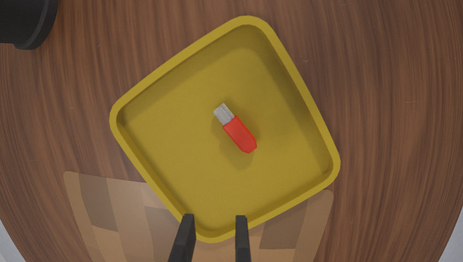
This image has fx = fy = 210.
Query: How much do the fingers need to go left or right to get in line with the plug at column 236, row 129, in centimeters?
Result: Something like 1.4 cm right.
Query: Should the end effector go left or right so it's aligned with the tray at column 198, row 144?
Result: Looks like left.
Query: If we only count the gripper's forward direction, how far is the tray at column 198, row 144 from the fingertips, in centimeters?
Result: Close to 7.9 cm.
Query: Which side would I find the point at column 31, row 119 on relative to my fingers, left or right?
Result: I'm going with left.
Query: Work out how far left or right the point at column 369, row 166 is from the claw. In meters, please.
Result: Approximately 0.168 m right.
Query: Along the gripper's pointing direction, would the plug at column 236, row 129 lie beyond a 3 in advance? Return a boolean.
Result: false
